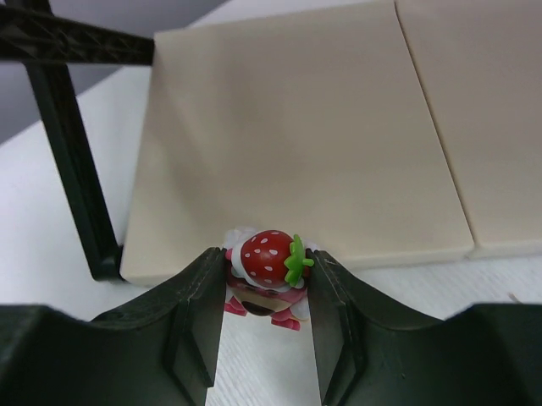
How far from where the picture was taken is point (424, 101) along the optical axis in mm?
253

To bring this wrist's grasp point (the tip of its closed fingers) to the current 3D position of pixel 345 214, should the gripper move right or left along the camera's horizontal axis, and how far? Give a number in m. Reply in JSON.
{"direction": "right", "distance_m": 0.055}

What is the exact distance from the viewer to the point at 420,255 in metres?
0.216

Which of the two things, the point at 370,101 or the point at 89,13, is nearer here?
the point at 370,101

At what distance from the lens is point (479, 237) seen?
21.0 cm

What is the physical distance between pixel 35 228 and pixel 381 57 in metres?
0.325

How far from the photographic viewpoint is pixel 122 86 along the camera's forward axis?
1.147ft

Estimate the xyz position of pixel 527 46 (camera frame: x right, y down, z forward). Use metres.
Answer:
(0.202, -0.122, 0.259)

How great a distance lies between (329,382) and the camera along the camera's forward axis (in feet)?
0.283

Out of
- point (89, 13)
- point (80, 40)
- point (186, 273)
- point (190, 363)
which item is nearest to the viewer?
point (190, 363)

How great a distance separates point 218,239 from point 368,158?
0.123 meters

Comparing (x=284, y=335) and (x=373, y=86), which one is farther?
(x=373, y=86)

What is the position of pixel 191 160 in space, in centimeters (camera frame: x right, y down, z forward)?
(-6.1, -3.3, 26.1)

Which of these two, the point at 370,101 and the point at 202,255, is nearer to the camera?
the point at 202,255

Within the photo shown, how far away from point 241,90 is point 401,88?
0.422 feet

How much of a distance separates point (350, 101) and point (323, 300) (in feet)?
0.665

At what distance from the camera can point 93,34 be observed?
22.4cm

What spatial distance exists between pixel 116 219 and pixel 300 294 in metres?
0.197

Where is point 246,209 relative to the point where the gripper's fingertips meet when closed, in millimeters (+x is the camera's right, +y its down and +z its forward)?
(-13, -13, 88)

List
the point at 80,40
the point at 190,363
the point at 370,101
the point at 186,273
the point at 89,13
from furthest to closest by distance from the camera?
the point at 89,13 → the point at 370,101 → the point at 80,40 → the point at 186,273 → the point at 190,363

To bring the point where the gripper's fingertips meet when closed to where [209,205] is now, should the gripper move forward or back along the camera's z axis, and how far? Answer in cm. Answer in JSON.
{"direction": "forward", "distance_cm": 9.3}

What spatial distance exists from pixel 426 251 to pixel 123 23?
381 millimetres

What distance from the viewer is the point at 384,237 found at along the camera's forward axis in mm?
218

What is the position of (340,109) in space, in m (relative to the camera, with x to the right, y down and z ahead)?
(0.055, -0.072, 0.260)

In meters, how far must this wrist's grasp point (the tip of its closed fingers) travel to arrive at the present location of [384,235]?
0.104

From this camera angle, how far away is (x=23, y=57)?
0.174m

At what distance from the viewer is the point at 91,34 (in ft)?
0.727
